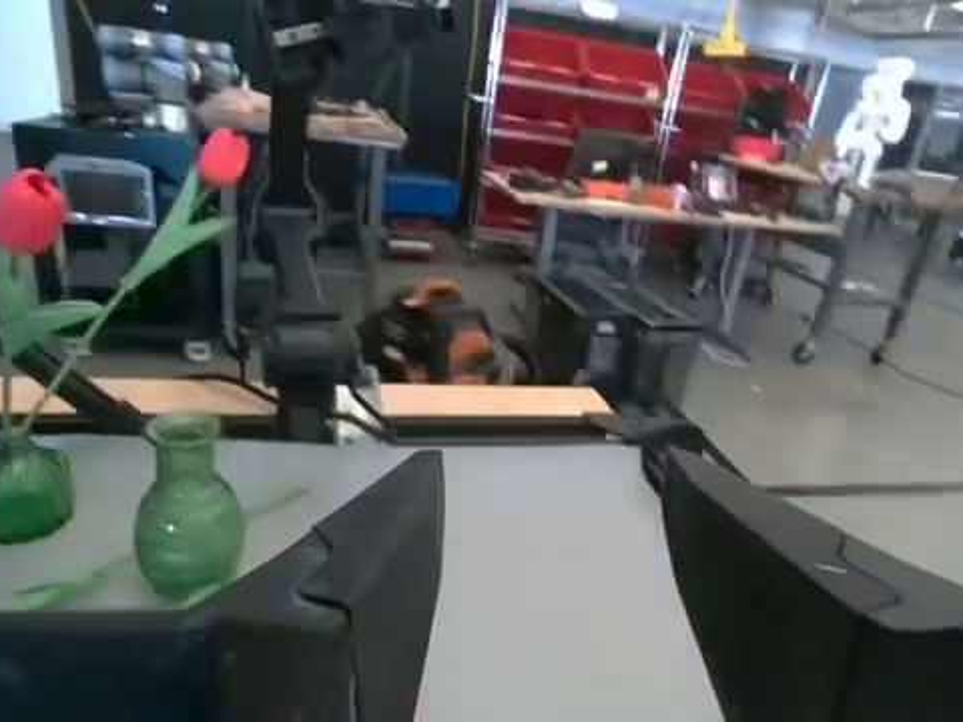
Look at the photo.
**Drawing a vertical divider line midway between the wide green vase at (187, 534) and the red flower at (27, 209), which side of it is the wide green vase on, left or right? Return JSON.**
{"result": "right"}

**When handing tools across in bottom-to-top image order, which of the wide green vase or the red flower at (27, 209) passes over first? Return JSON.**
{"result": "the wide green vase"}

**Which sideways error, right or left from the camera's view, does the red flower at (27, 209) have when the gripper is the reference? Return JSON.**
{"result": "left"}

